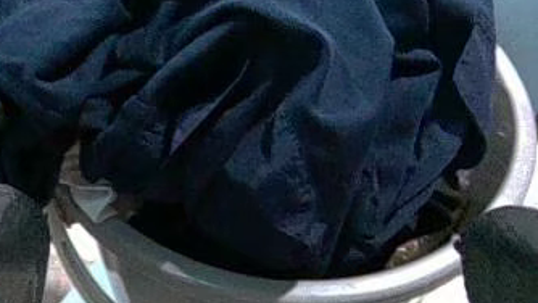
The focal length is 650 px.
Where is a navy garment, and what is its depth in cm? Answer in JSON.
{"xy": [269, 70], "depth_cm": 30.3}
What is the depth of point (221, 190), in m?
0.31
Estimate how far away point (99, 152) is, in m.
0.32
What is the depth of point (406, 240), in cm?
37.4
